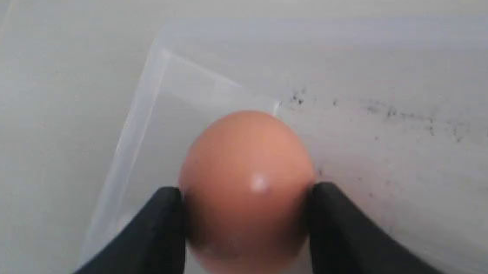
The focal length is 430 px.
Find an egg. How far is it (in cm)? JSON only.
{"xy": [248, 171], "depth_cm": 10.9}
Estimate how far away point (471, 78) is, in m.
0.129
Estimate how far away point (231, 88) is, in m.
0.200
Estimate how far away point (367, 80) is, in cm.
15.3
